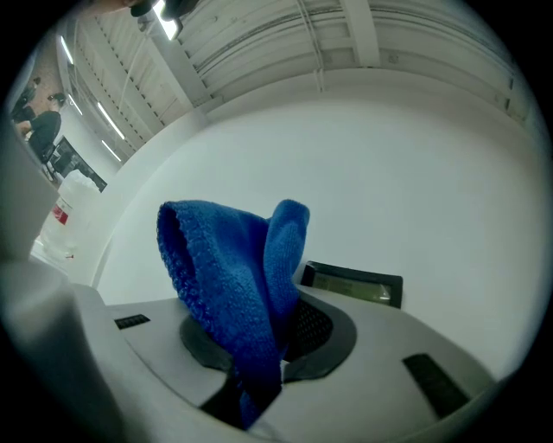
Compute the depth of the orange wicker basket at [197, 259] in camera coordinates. I don't see any orange wicker basket in this image.
Estimate depth: pixel [390, 184]. The camera is 12.6 centimetres from pixel [390, 184].
Work out how far pixel [337, 272] is from the camera's viewpoint. Somewhere near 10.0 centimetres.
